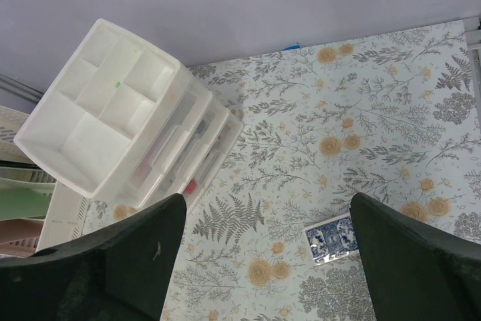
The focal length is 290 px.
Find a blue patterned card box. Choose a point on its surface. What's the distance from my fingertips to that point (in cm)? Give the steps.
Where the fingertips would meet: at (267, 199), depth: about 14.9 cm
Blue patterned card box: at (330, 235), depth: about 48.1 cm
Ahead = object depth - fingertip depth = 48.1 - 14.9 = 33.2 cm
Right of the fingertips: about 10.3 cm
Down from the fingertips: about 10.1 cm
Distance = sqrt(ahead^2 + right^2 + down^2) = sqrt(33.2^2 + 10.3^2 + 10.1^2) = 36.2 cm
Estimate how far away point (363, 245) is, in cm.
13.0
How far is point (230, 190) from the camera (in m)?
0.59
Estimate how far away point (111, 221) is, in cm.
66.6
